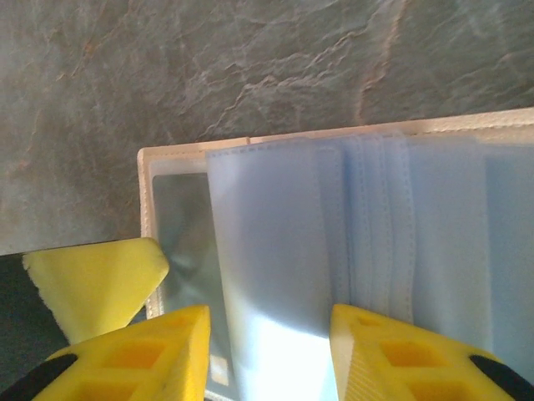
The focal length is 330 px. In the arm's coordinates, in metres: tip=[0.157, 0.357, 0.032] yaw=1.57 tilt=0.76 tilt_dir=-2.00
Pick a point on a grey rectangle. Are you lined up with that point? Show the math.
Grey rectangle: at (179, 241)
Going straight down, the gripper lands at: (275, 318)
Error right in the image: about -0.052 m
Error up in the image: about 0.011 m
Image right, in the arm's axes = (cos(yaw), sin(yaw)) = (cos(1.57), sin(1.57)) = (0.001, 1.000)
Image up, in the arm's axes = (-sin(yaw), cos(yaw)) = (-1.000, 0.001)
Move = error right * image right + error up * image up = -0.052 * (0.001, 1.000) + 0.011 * (-1.000, 0.001) = (-0.011, -0.052) m
Target = tip + move = (0.157, 0.357) + (-0.011, -0.052) = (0.146, 0.305) m
Length of the move = sqrt((-0.011)^2 + (-0.052)^2) = 0.053 m
Lined up (within 0.02 m)? 0.053 >= 0.02, so no
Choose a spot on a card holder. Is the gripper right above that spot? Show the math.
Card holder: at (334, 217)
Going straight down, the gripper lands at: (275, 318)
Error right in the image: about 0.015 m
Error up in the image: about 0.031 m
Image right, in the arm's axes = (cos(yaw), sin(yaw)) = (cos(1.57), sin(1.57)) = (0.001, 1.000)
Image up, in the arm's axes = (-sin(yaw), cos(yaw)) = (-1.000, 0.001)
Move = error right * image right + error up * image up = 0.015 * (0.001, 1.000) + 0.031 * (-1.000, 0.001) = (-0.031, 0.015) m
Target = tip + move = (0.157, 0.357) + (-0.031, 0.015) = (0.126, 0.372) m
Length of the move = sqrt((-0.031)^2 + 0.015^2) = 0.034 m
Lined up (within 0.02 m)? 0.034 >= 0.02, so no
